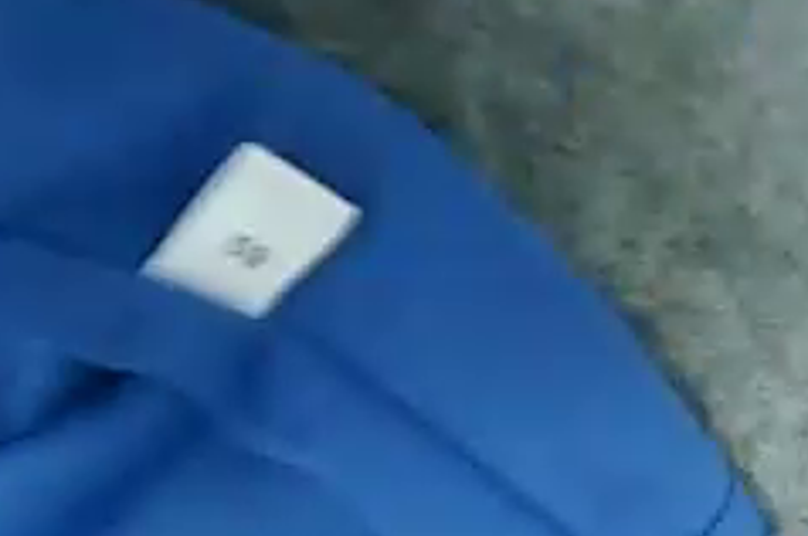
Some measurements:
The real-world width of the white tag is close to 0.013 meters.
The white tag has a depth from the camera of 0.158 meters.
